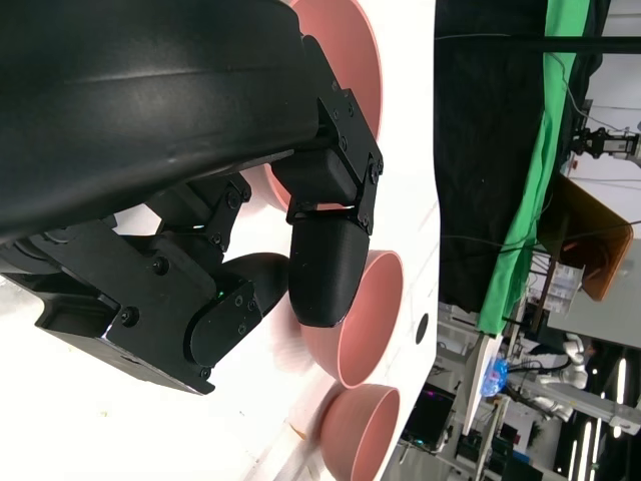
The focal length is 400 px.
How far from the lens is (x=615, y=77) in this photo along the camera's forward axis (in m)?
1.609

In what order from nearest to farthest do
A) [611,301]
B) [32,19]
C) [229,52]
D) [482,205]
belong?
[32,19], [229,52], [482,205], [611,301]

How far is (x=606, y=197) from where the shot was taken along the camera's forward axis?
179.0 centimetres

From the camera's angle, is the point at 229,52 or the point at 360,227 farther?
the point at 360,227

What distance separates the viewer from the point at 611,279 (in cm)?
101.2

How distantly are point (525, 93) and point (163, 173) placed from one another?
834mm

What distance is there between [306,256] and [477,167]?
82.2 cm

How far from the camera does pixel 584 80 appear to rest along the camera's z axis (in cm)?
100.9

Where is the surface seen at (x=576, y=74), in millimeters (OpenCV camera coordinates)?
(598, -397, 939)

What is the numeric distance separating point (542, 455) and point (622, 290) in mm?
3807

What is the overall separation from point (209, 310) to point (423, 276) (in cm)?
58.3

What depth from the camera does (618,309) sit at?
132.7 cm

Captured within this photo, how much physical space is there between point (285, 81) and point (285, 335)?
0.269 meters

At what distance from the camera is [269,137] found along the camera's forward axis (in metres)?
0.079

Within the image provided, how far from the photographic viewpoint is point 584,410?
2278 mm

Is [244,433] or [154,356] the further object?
[244,433]

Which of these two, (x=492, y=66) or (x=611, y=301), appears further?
(x=611, y=301)

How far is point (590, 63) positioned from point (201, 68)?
1.220 m

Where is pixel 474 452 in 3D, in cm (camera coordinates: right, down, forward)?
(124.1, 177.5, 329.6)

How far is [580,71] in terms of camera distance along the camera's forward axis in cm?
95.0

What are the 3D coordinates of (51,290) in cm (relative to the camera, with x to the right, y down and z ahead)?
(-5.5, 1.0, 7.8)

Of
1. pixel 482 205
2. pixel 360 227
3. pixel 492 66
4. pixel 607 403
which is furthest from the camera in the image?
pixel 607 403

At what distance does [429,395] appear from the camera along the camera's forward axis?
2.626 meters
